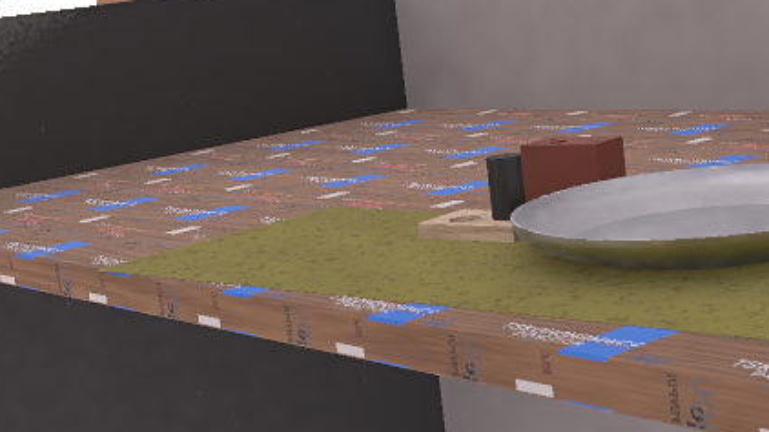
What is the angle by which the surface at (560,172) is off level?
roughly 90 degrees

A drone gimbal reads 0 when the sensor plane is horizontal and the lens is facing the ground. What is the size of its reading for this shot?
roughly 81 degrees

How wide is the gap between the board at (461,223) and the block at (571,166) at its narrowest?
roughly 87 millimeters

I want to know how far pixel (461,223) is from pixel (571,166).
roughly 140 millimeters

